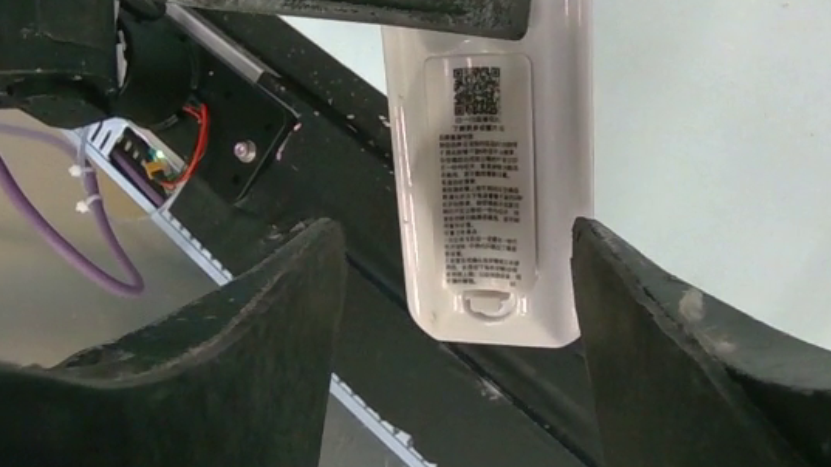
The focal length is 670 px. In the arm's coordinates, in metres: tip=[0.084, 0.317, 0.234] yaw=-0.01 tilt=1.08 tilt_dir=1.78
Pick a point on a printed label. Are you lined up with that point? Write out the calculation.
Printed label: at (480, 85)
Going straight down, the gripper lands at: (473, 237)
Gap right in the image ≈ 0.008 m
Gap up in the image ≈ 0.032 m
Image right, in the arm's axes = (cos(yaw), sin(yaw)) = (cos(-0.01), sin(-0.01)) = (1.000, -0.010)
Image up, in the arm's axes = (-sin(yaw), cos(yaw)) = (0.010, 1.000)
Move = gap right · image right + gap up · image up = 0.008 · (1.000, -0.010) + 0.032 · (0.010, 1.000) = (0.008, 0.032) m
New position = tip + move = (0.084, 0.317) + (0.008, 0.032) = (0.092, 0.349) m
Length of the move = √(0.008² + 0.032²) = 0.033 m
Lined up (within 0.02 m)? 0.033 ≥ 0.02, so no
